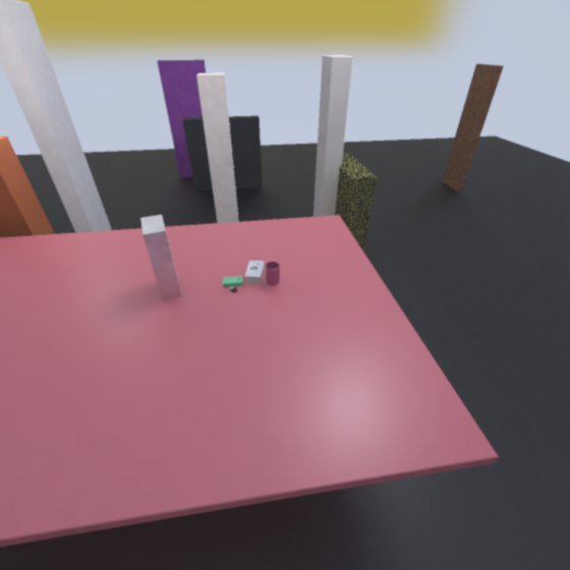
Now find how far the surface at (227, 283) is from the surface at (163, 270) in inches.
8.4
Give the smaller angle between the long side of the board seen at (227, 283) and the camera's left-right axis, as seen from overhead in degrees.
8
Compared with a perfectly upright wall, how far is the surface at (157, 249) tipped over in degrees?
0
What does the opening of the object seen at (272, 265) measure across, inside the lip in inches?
1.8
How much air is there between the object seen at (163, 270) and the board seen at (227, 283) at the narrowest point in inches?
5.5
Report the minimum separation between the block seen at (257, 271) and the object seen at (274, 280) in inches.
0.6
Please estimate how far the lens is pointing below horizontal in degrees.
37
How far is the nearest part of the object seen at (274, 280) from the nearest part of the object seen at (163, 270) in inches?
11.3
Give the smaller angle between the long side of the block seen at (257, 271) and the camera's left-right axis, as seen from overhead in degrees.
86
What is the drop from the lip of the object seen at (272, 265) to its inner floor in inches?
2.5
